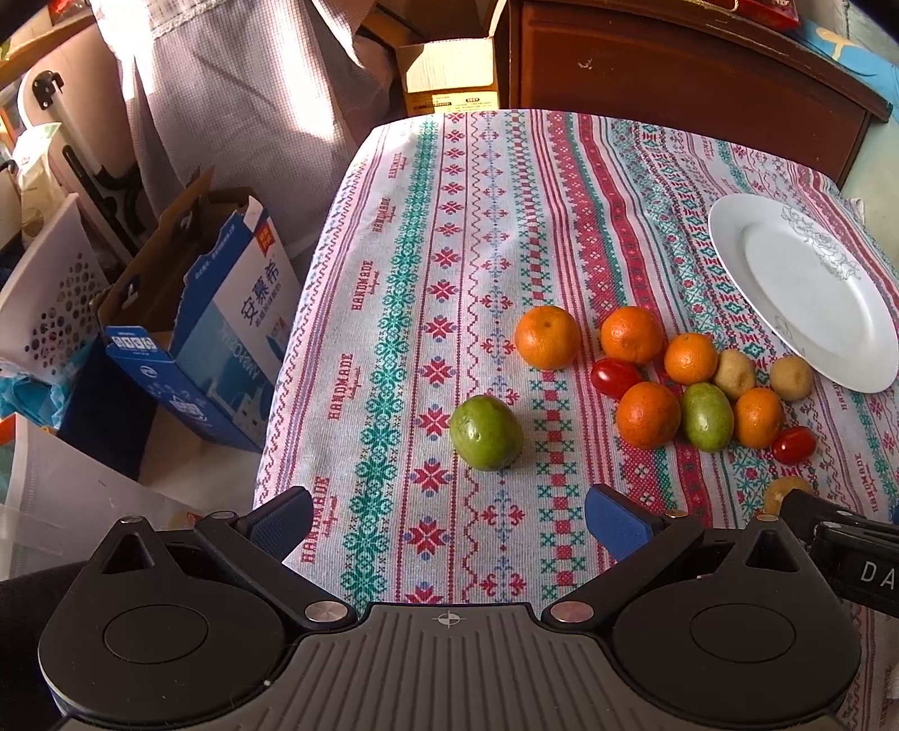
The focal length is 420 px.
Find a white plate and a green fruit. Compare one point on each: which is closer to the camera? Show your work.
White plate: at (794, 285), depth ≈ 23.6 cm
Green fruit: at (485, 430), depth ≈ 17.0 cm
Depths: 17.0 < 23.6
Closer to the camera: green fruit
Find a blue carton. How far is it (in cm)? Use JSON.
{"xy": [198, 315], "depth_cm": 37.8}
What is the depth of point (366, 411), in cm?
20.6
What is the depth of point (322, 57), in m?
0.360
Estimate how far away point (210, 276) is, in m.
0.381
